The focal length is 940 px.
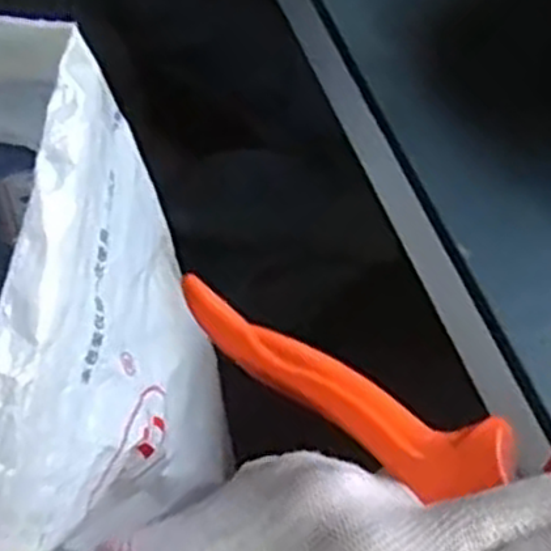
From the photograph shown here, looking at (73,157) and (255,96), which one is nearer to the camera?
(73,157)

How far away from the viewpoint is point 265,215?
3.105 feet

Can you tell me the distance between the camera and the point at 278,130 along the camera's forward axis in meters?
1.02

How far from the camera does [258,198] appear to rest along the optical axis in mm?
945

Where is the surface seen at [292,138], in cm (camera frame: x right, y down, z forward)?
(1.8, -14.8, 101.4)

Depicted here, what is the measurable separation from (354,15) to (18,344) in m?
0.24

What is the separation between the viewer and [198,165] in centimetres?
100.1

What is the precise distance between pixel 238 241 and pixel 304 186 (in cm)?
8.8

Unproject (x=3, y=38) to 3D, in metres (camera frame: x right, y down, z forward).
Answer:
(-0.116, -0.101, 0.403)

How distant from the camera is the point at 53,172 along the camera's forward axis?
1.243 feet

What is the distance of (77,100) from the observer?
38.9 centimetres

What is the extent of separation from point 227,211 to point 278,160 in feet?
0.24

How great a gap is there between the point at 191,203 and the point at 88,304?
0.60 m

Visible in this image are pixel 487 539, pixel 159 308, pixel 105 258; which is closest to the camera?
pixel 487 539

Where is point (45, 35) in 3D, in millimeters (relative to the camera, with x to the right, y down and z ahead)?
(-99, -103, 406)

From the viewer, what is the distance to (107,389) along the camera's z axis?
40.0 cm

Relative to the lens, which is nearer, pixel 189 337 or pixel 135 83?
pixel 189 337

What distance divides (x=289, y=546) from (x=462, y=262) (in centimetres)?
23.0

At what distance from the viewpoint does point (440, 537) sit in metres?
0.19

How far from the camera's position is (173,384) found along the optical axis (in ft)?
1.48

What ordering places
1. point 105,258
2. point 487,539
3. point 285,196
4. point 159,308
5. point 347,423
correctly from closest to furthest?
point 487,539
point 347,423
point 105,258
point 159,308
point 285,196

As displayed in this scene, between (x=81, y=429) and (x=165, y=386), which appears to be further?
(x=165, y=386)

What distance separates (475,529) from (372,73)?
11.57 inches
